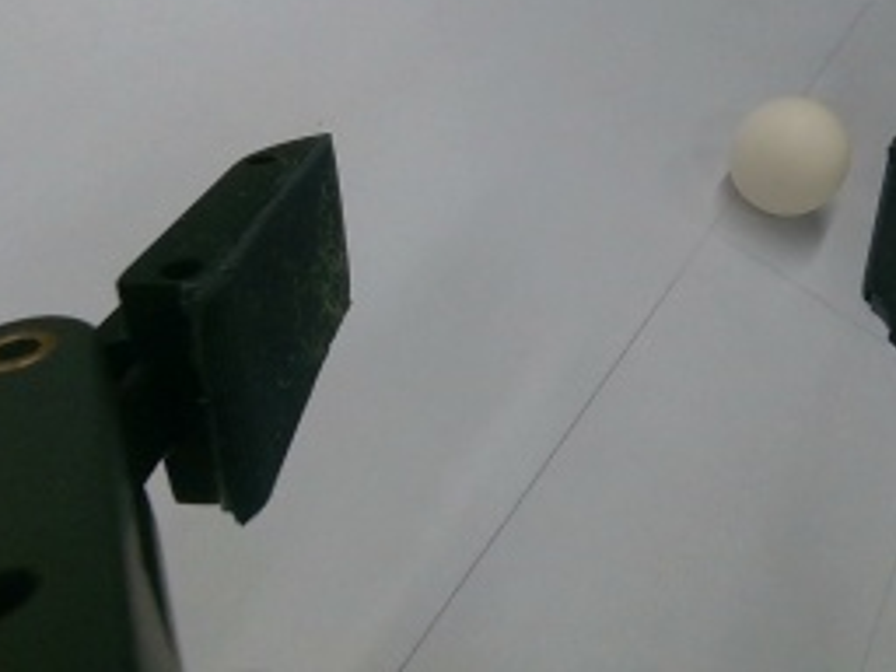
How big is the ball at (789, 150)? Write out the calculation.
Real span ≈ 4.0 cm
Edges: (789, 96), (789, 218)
Span in pixels = 218 - 96 = 122 px
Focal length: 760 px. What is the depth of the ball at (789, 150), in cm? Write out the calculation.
Depth = focal length × real span / span in pixels = 760 × 4.0 / 122 = 24.9 cm
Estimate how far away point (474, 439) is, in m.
0.199
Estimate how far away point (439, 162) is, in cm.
25.3
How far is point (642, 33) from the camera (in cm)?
32.0
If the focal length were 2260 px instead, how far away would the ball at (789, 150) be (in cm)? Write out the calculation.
Depth = focal length × real span / span in pixels = 2260 × 4.0 / 122 = 74.1 cm
